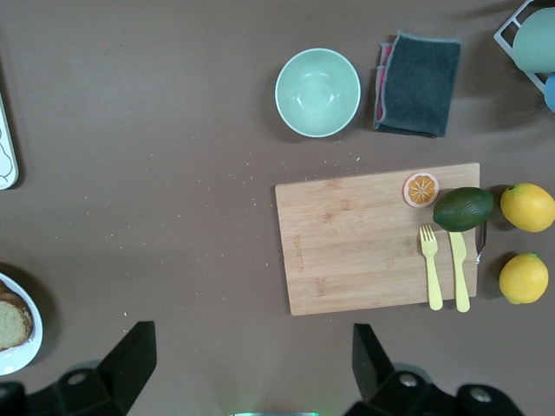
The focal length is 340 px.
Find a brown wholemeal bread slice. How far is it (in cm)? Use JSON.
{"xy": [16, 320], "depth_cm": 58.0}
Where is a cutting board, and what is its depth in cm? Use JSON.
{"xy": [353, 257], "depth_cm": 57.2}
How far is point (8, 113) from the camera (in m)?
0.54
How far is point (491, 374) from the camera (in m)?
0.64
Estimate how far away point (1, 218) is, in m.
0.58
